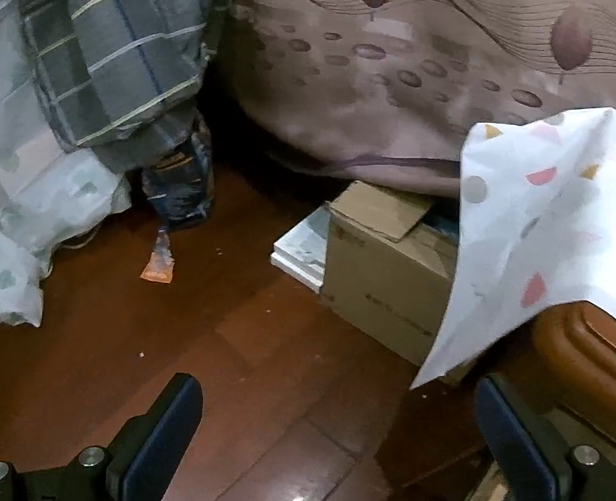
Prompt: Is point 280,218 farther from the camera than point 239,7?
Response: Yes.

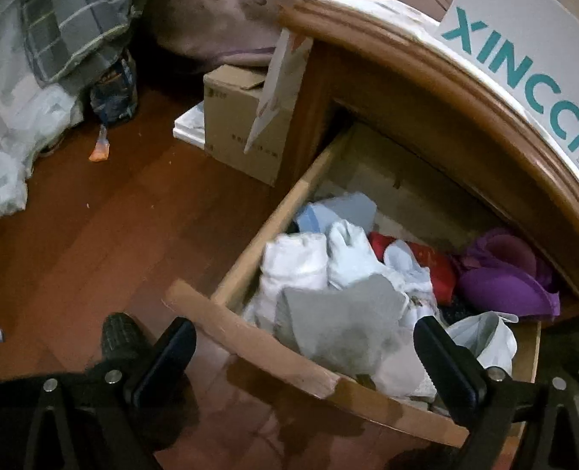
Prompt: Is point 293,34 farther from the camera than point 203,251?
Response: No.

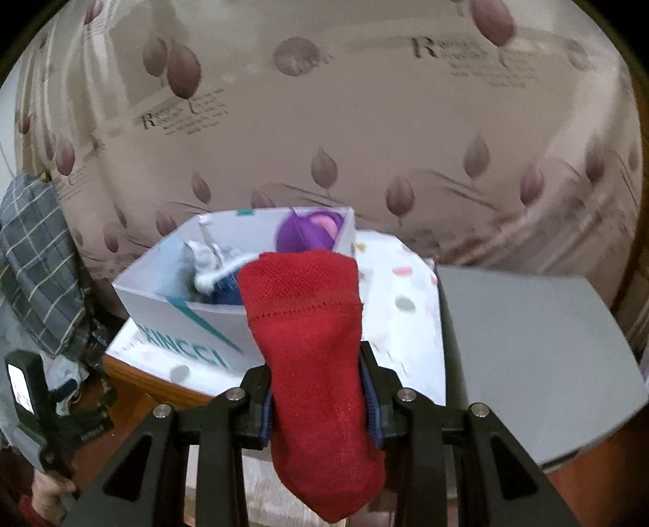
Prompt: Is point 306,311 farther from the camera than point 483,208?
Response: No.

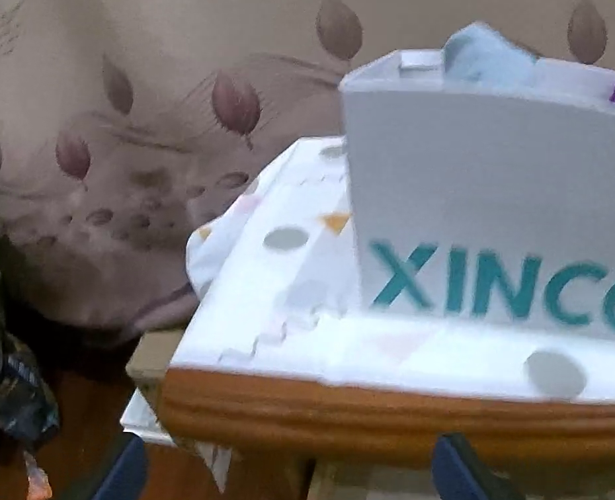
Prompt: Is point 131,364 farther from the camera than point 327,358?
Response: Yes.

